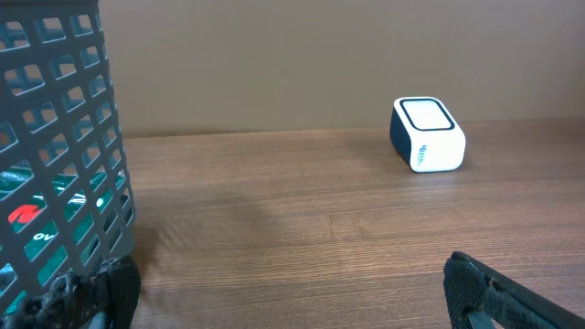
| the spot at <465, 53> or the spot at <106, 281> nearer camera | The spot at <106, 281>. |
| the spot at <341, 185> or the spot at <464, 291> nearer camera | The spot at <464, 291>. |
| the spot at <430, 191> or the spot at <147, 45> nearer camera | The spot at <430, 191>. |
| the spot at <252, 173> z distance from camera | 48.3cm. |
